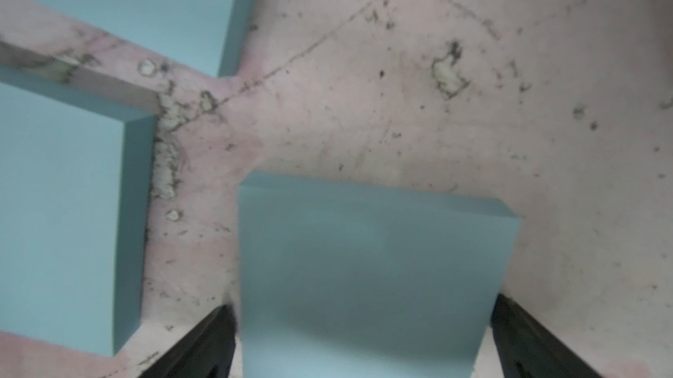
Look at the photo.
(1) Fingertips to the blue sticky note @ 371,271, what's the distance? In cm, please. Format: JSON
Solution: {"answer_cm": 3}
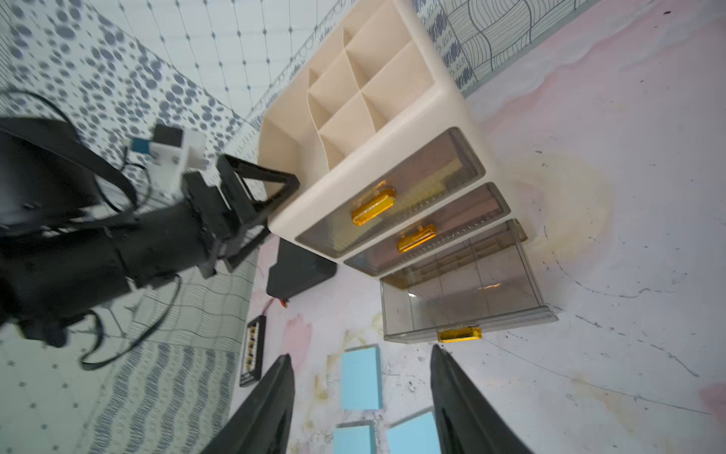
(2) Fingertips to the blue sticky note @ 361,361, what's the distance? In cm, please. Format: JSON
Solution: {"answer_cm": 36}
